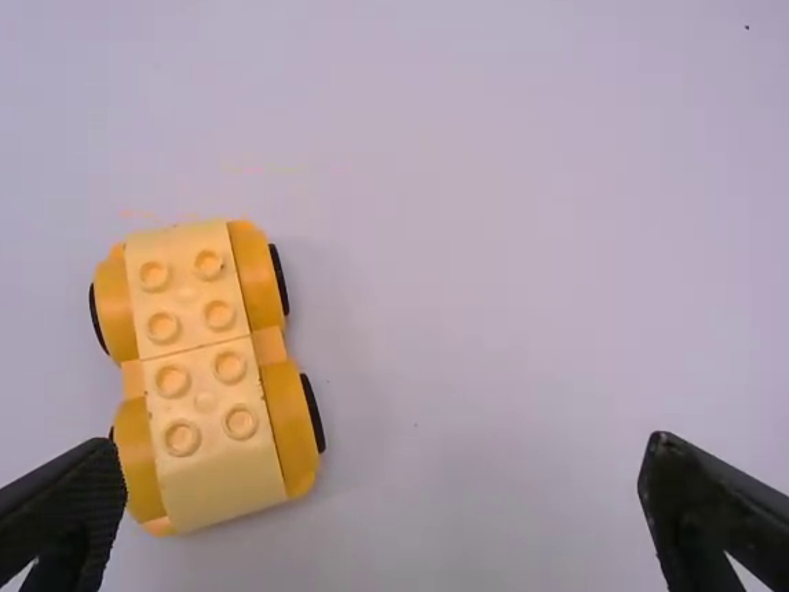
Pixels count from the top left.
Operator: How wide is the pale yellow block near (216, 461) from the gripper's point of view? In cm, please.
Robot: 3.1
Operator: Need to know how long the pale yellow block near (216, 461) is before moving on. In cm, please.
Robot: 4.9
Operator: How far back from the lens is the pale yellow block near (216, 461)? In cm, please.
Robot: 14.6
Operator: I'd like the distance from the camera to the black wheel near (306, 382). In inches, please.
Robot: 6.8
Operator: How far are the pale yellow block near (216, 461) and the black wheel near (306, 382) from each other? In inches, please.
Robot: 1.5
